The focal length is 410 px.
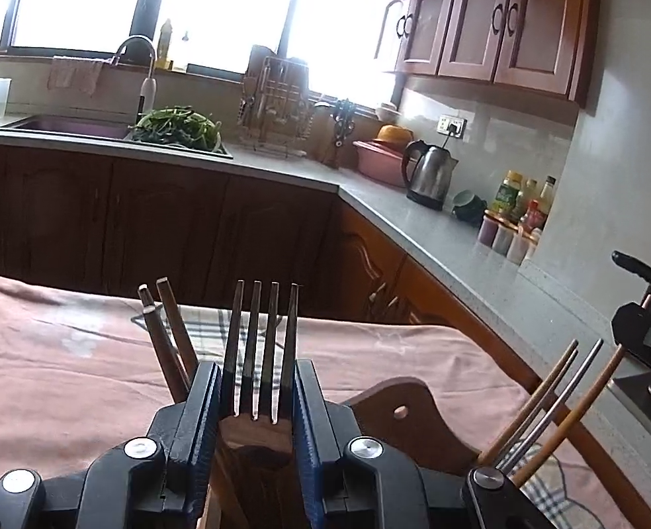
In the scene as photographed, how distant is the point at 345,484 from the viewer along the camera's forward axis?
2.94 inches

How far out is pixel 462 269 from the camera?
0.851 metres

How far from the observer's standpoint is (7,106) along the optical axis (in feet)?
4.057

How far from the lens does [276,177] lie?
1241 mm

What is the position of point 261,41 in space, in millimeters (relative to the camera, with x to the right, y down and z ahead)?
(-263, -1058, 1718)

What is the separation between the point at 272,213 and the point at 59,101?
1.036 metres

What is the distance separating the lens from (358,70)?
6.294 feet

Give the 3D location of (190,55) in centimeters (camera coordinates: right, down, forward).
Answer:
(-58.0, -96.7, 162.6)

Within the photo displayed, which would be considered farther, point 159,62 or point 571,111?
point 159,62

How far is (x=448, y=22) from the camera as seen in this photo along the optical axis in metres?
1.230

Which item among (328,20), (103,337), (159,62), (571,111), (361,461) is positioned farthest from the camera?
(328,20)

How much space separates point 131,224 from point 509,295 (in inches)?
41.79

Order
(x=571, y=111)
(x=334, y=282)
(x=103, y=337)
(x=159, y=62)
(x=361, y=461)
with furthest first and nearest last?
(x=159, y=62) > (x=334, y=282) > (x=571, y=111) > (x=103, y=337) > (x=361, y=461)

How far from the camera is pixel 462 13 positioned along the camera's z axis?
1165mm

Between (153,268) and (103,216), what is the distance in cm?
24.3

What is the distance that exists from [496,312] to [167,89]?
4.807ft

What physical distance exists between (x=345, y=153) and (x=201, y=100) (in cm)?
65.7

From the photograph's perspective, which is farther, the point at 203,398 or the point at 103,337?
the point at 103,337

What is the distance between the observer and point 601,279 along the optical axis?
0.767 m

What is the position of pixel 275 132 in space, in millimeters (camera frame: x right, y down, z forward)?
(-187, -522, 1555)

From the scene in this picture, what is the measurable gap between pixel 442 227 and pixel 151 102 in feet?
3.768

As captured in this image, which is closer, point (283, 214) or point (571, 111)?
point (571, 111)

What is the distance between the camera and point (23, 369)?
0.294 metres
